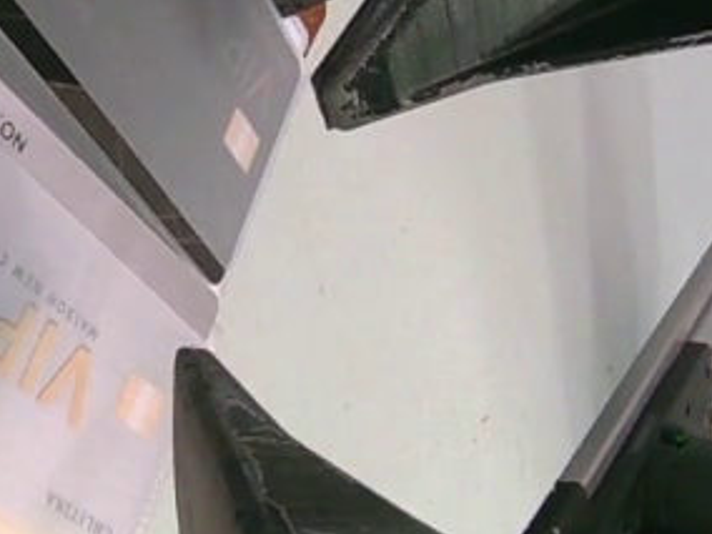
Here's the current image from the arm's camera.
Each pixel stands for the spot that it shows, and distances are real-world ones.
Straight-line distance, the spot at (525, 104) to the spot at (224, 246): 19.7 cm.
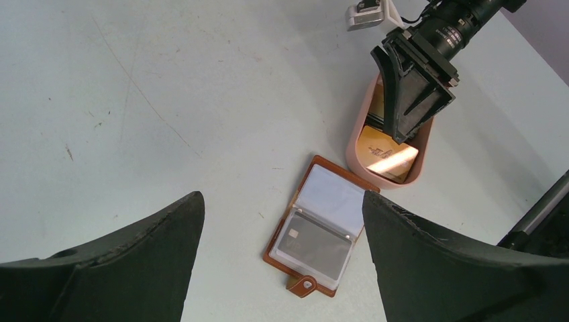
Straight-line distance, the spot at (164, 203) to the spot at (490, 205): 47.8 cm.
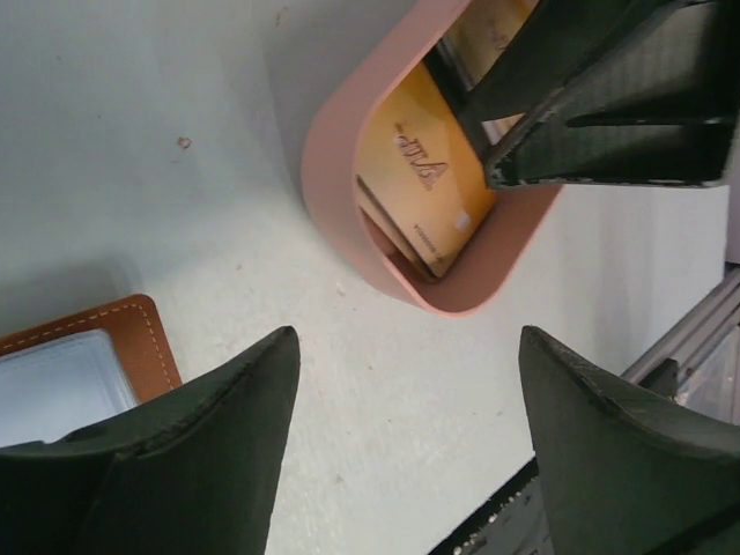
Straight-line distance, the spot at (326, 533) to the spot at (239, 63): 20.8 cm.
